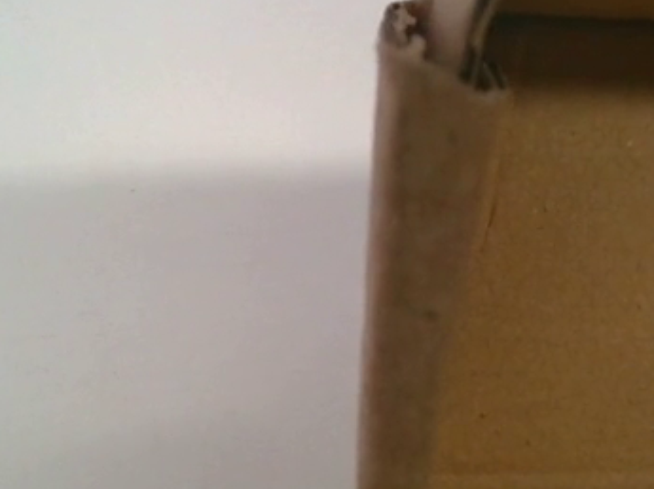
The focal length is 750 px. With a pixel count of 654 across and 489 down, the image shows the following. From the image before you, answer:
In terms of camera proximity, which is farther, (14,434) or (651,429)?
(14,434)

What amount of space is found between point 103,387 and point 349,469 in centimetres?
7.0

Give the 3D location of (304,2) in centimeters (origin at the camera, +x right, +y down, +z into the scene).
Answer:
(-0.9, -10.3, 32.2)

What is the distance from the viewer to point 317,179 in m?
0.258

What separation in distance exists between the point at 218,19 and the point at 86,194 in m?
0.104

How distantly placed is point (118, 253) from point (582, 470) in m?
0.178

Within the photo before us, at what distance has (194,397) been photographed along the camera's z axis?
203mm

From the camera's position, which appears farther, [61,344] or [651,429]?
[61,344]

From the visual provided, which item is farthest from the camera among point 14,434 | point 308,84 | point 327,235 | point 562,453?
point 308,84

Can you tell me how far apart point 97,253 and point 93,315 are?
0.023 metres

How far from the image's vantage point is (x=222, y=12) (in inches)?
12.26

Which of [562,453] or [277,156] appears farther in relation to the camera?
[277,156]

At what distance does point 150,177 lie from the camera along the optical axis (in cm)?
25.1

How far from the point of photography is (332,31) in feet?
1.022

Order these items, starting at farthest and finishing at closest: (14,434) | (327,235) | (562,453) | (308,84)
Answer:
(308,84), (327,235), (14,434), (562,453)

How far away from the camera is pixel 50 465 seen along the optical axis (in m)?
0.188

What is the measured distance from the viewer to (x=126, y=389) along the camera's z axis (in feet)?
0.664

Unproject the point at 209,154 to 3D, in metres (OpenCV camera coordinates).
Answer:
(-0.040, -0.031, 0.260)

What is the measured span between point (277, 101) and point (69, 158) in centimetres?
7.7

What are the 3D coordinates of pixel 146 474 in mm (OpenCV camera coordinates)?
(-45, 58, 188)

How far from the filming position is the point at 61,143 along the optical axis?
25.6 cm

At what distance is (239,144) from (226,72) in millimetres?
39

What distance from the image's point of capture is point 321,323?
22.2 centimetres
